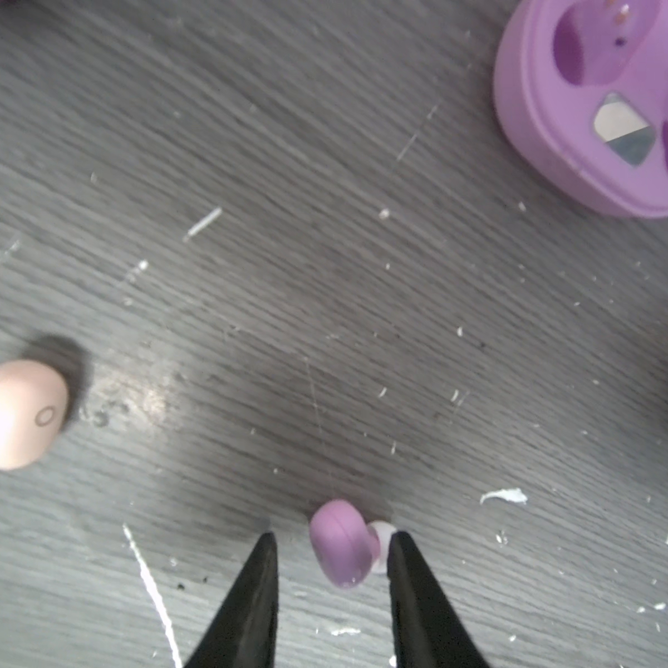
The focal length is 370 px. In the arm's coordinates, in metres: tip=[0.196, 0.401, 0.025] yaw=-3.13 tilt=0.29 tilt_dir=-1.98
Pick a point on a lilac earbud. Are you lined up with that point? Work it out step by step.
Lilac earbud: pixel (342, 546)
Going straight down, the gripper lands at: (331, 543)
Error right in the image ~ 0.003 m
Error up in the image ~ 0.000 m
Image right, in the arm's axes = (cos(yaw), sin(yaw)) = (cos(-3.13), sin(-3.13)) = (-1.000, -0.012)
Image up, in the arm's axes = (-sin(yaw), cos(yaw)) = (0.012, -1.000)
Move = error right * image right + error up * image up = 0.003 * (-1.000, -0.012) + 0.000 * (0.012, -1.000) = (-0.003, 0.000) m
Goal = tip + move = (0.196, 0.401) + (-0.003, 0.000) = (0.193, 0.401) m
Length of the move = sqrt((-0.003)**2 + 0.000**2) = 0.003 m
Lined up (within 0.02 m)? 0.003 < 0.02, so yes
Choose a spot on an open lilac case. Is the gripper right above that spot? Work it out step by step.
Open lilac case: pixel (618, 110)
Going straight down, the gripper lands at: (331, 543)
Error right in the image ~ 0.059 m
Error up in the image ~ 0.096 m
Image right, in the arm's axes = (cos(yaw), sin(yaw)) = (cos(-3.13), sin(-3.13)) = (-1.000, -0.012)
Image up, in the arm's axes = (-sin(yaw), cos(yaw)) = (0.012, -1.000)
Move = error right * image right + error up * image up = 0.059 * (-1.000, -0.012) + 0.096 * (0.012, -1.000) = (-0.058, -0.097) m
Goal = tip + move = (0.196, 0.401) + (-0.058, -0.097) = (0.138, 0.304) m
Length of the move = sqrt((-0.058)**2 + (-0.097)**2) = 0.113 m
Lined up (within 0.02 m)? 0.113 >= 0.02, so no
